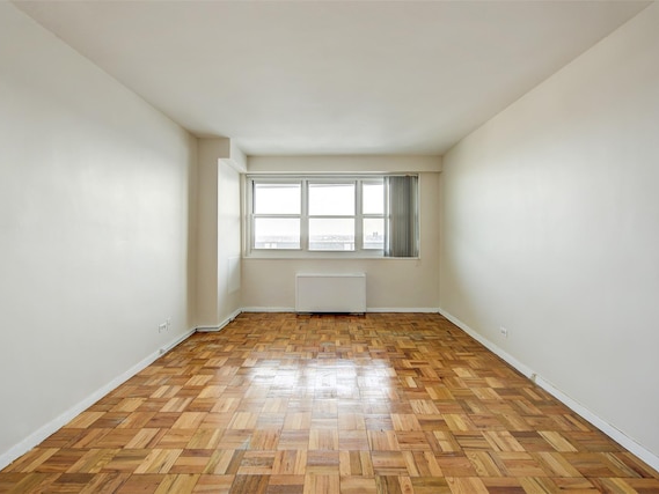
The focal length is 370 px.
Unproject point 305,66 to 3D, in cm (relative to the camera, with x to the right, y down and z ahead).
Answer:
(-18, -134, 272)

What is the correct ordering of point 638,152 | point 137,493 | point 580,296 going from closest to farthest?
point 137,493
point 638,152
point 580,296

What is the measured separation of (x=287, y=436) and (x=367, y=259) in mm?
4002

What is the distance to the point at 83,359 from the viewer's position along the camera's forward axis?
2.53m

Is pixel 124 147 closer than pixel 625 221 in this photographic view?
No

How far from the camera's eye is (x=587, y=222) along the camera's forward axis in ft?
8.25

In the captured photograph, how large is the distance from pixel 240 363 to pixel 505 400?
7.53 ft

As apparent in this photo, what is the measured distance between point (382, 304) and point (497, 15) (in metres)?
4.49

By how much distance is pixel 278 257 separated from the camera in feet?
19.7

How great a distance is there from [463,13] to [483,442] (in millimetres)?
2477

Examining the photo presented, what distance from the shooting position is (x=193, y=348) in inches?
157

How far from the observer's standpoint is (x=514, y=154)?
11.6 feet

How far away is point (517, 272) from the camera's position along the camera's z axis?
11.4ft

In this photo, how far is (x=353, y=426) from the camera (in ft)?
7.75

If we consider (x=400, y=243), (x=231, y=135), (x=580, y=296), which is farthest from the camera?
(x=400, y=243)

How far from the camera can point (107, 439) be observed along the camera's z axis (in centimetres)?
218

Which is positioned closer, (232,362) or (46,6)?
(46,6)

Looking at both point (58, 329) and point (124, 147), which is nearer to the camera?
point (58, 329)

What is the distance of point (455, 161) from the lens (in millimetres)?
5217

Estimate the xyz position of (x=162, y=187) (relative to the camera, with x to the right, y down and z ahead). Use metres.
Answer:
(-1.75, -0.62, 3.80)

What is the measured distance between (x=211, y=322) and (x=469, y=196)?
3697 mm

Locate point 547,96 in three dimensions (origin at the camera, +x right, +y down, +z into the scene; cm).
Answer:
(173, -120, 298)

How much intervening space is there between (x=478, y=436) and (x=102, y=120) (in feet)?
11.2
